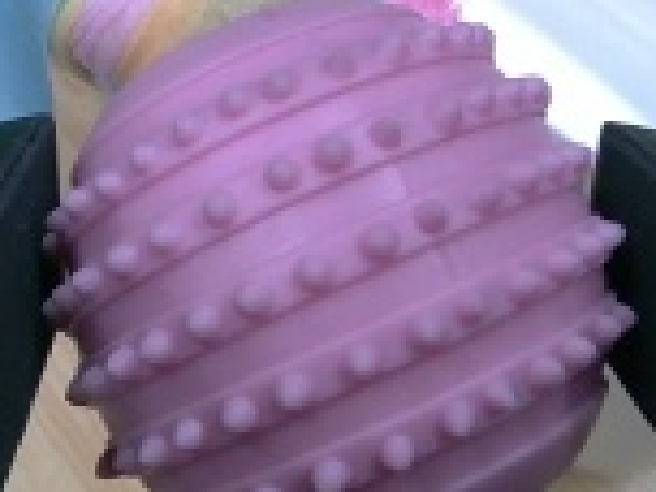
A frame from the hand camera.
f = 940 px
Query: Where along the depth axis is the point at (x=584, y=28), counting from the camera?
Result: Approx. 36.3 cm.
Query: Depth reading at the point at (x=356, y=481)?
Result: Approx. 7.6 cm.
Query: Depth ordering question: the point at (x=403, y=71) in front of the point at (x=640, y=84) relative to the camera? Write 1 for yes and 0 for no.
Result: 1
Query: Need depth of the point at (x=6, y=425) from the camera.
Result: Approx. 8.2 cm.
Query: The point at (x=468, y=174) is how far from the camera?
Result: Approx. 7.9 cm.
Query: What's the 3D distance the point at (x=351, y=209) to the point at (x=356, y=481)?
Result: Approx. 2.1 cm.
